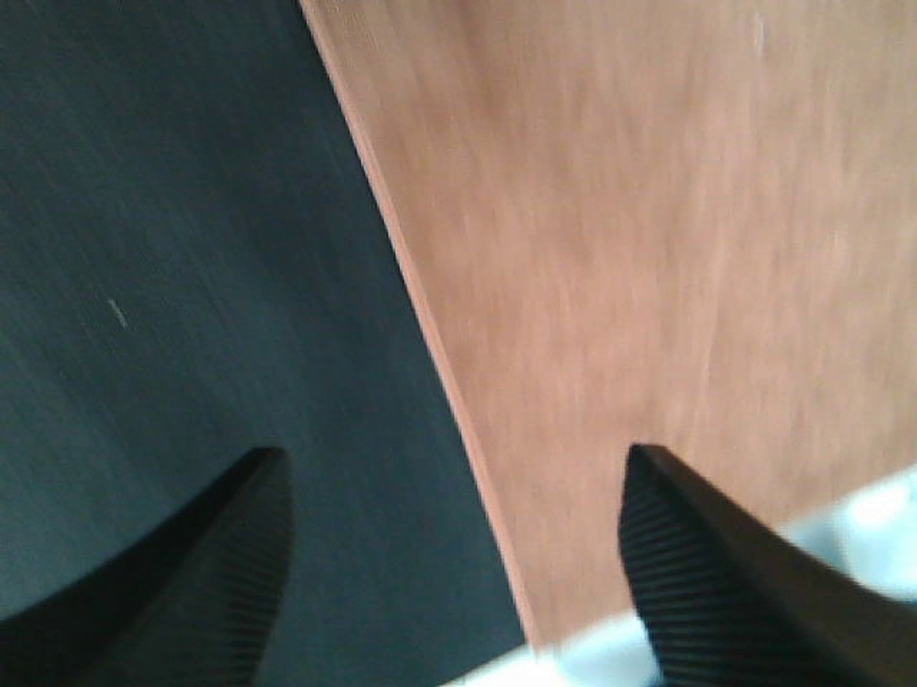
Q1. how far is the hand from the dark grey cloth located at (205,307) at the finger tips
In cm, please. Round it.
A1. 14

